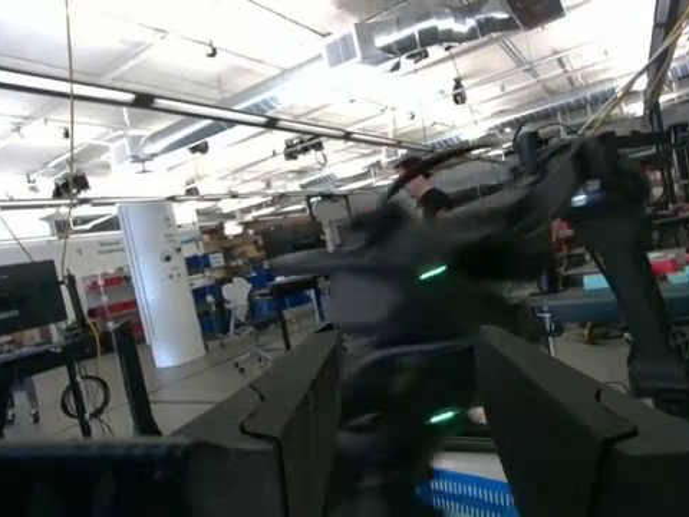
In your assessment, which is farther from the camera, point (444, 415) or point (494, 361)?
point (444, 415)

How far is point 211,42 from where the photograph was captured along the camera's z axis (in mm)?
3501

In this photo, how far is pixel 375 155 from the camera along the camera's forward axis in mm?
5352

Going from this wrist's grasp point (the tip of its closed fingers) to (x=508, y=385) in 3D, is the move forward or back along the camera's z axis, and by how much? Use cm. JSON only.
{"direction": "back", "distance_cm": 2.5}

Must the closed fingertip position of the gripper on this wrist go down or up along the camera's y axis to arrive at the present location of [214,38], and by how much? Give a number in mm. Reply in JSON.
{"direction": "up", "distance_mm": 1641}

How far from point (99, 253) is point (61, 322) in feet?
7.64

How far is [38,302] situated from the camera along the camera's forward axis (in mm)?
2981

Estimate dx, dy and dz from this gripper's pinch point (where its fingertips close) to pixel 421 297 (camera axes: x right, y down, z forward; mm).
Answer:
(23, 0, 124)

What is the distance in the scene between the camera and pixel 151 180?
530.4 centimetres

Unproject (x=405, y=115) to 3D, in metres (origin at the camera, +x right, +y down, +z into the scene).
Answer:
(0.706, -1.639, 5.314)

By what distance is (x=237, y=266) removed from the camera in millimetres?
5362

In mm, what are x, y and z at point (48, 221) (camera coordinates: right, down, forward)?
(-3179, -393, 5128)

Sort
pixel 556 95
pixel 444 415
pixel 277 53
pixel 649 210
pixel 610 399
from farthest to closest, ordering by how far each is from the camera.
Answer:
pixel 556 95 > pixel 277 53 > pixel 649 210 > pixel 444 415 > pixel 610 399

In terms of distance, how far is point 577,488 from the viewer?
0.06 m

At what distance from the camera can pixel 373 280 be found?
0.25 m

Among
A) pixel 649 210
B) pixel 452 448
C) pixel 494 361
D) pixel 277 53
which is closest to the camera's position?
pixel 494 361

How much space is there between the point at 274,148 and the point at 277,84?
1425mm

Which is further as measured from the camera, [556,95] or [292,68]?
[556,95]

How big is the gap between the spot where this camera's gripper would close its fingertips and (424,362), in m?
0.15

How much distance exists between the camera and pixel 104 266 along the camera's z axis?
5162 millimetres

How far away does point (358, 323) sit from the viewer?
0.25 m

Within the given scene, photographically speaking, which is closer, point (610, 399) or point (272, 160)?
point (610, 399)

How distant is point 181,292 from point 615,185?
5193mm

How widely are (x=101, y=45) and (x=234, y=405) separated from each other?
390.9cm

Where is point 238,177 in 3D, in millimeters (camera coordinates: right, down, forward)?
(-1199, -928, 5395)

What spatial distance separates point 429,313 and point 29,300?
337.2 centimetres

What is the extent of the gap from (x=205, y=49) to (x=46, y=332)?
229.5 centimetres
